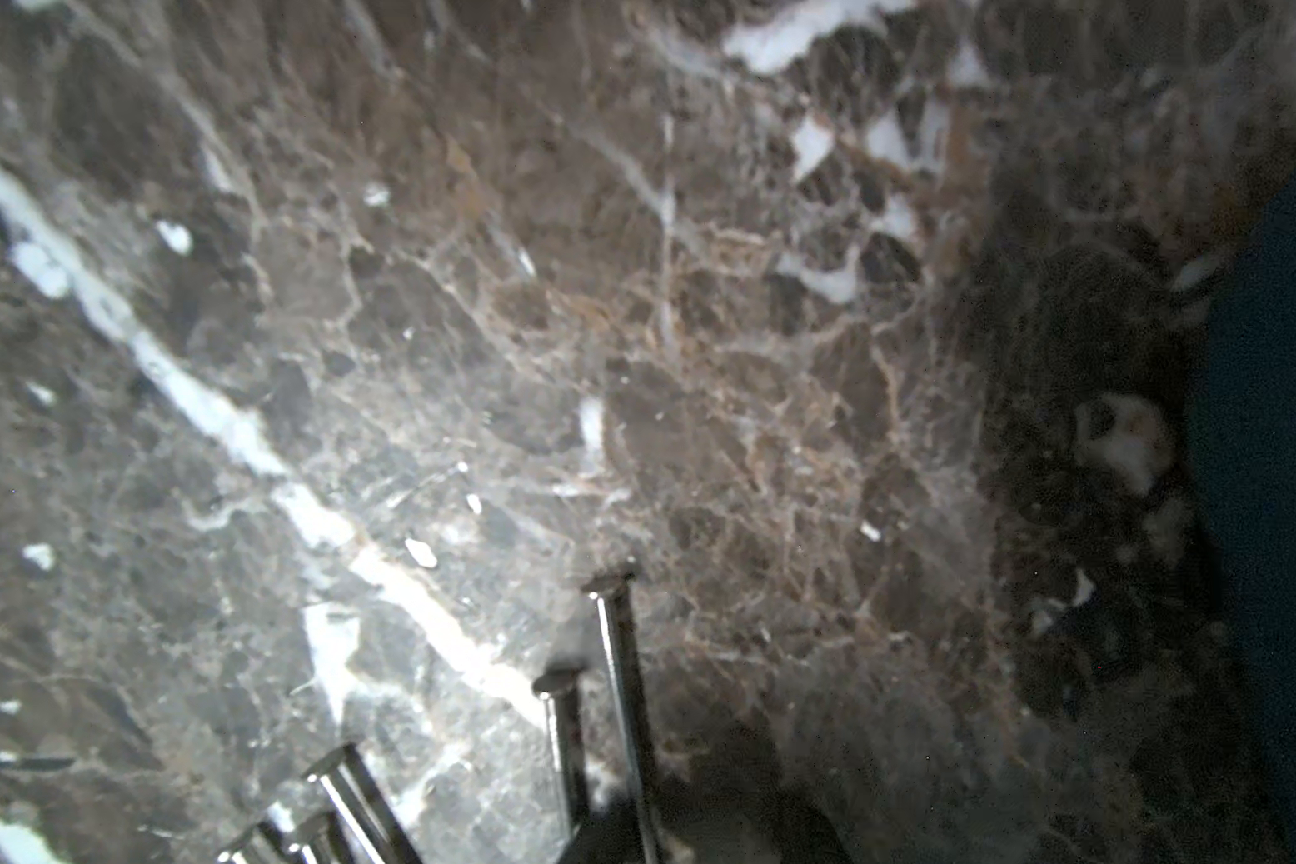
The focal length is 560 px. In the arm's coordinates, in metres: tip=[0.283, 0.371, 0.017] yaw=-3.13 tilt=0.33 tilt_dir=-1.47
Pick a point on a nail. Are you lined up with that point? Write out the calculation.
Nail: at (239, 854)
Going straight down, the gripper lands at: (699, 819)
Offset right in the image ≈ -0.081 m
Offset up in the image ≈ -0.007 m
Image right, in the arm's axes = (cos(yaw), sin(yaw)) = (cos(-3.13), sin(-3.13)) = (-1.000, -0.012)
Image up, in the arm's axes = (-sin(yaw), cos(yaw)) = (0.012, -1.000)
Move = offset right × image right + offset up × image up = -0.081 × (-1.000, -0.012) + (-0.007) × (0.012, -1.000) = (0.081, 0.008) m
Goal = tip + move = (0.283, 0.371) + (0.081, 0.008) = (0.364, 0.379) m
Distance to move = √(0.081² + 0.008²) = 0.081 m
Lined up (within 0.02 m)? 0.081 ≥ 0.02, so no
